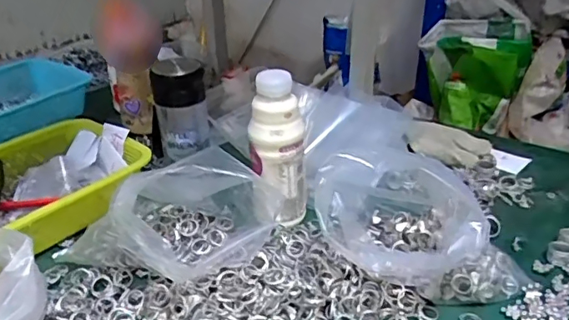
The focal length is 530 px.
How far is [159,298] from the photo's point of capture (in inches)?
21.23

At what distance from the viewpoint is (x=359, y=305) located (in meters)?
0.522

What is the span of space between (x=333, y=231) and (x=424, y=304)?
121mm

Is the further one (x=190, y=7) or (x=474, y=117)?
(x=190, y=7)

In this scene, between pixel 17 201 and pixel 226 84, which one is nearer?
pixel 17 201

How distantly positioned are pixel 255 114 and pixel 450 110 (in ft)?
4.135

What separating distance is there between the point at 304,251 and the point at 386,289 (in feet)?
0.314

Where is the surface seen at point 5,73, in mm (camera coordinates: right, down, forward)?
(-513, -159, 969)

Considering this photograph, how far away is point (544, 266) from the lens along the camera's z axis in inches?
22.86

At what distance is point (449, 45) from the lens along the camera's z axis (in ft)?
5.548

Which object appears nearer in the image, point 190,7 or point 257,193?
point 257,193

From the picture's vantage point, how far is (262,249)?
22.48 inches

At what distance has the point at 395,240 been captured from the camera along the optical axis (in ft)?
1.861

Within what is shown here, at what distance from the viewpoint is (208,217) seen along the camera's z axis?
63.8 centimetres

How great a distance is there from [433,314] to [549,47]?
1410 mm

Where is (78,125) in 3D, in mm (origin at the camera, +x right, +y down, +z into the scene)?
(-302, -51, 774)

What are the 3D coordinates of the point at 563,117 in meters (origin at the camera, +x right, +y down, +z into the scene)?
(0.866, -0.133, 1.635)

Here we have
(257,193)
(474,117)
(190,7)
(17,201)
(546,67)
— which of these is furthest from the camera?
(190,7)

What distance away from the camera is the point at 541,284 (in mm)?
555

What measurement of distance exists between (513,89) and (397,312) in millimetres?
1389

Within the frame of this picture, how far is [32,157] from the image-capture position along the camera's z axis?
78.8 cm

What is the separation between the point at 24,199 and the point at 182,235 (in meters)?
0.237

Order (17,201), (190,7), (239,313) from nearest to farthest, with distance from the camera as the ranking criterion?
(239,313) < (17,201) < (190,7)
